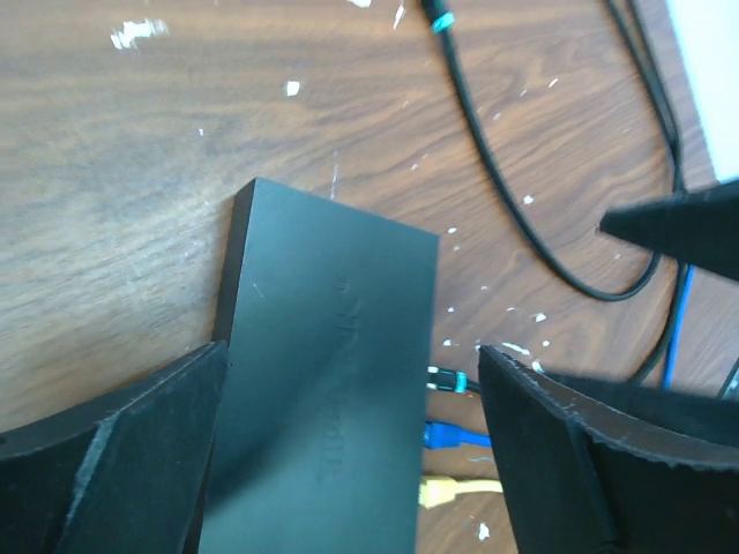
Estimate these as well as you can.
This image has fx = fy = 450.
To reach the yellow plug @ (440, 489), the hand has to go right.
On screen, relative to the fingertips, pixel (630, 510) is lower.
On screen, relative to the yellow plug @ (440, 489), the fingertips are higher.
